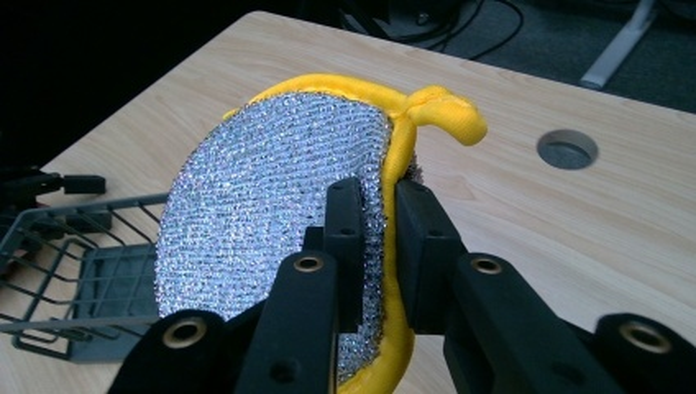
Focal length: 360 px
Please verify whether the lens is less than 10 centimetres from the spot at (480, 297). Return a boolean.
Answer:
true
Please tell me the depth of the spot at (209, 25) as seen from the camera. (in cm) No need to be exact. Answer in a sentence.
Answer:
From the viewpoint of this photo, the spot at (209, 25) is 83 centimetres away.
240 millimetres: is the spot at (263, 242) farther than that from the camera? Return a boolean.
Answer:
false
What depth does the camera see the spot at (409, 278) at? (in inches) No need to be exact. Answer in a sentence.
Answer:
The spot at (409, 278) appears at a camera distance of 3 inches.
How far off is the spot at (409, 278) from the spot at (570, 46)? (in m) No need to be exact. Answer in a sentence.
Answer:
The distance separating the spot at (570, 46) and the spot at (409, 278) is roughly 1.58 metres.
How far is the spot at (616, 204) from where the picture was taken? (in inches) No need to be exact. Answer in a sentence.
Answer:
The spot at (616, 204) is at a depth of 11 inches.
